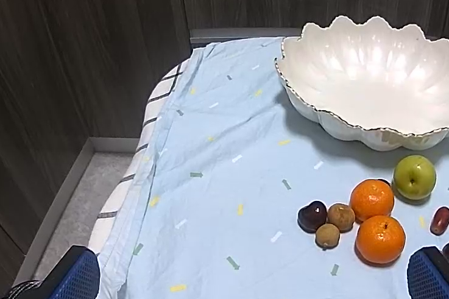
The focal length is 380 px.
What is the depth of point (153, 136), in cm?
47.9
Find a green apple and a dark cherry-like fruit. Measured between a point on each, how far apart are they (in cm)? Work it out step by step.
Green apple: at (415, 175), depth ≈ 36.6 cm
Dark cherry-like fruit: at (313, 214), depth ≈ 35.8 cm
Gap in the image plane ≈ 11.6 cm
Depth gap = 36.6 - 35.8 = 0.8 cm
Straight-line distance = √(gap in the image plane² + depth gap²) = √(11.6² + 0.8²) = 11.6 cm
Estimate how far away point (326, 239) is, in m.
0.342
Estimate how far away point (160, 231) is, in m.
0.368
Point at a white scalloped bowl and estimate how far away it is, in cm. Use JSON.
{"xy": [384, 87], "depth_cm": 53.9}
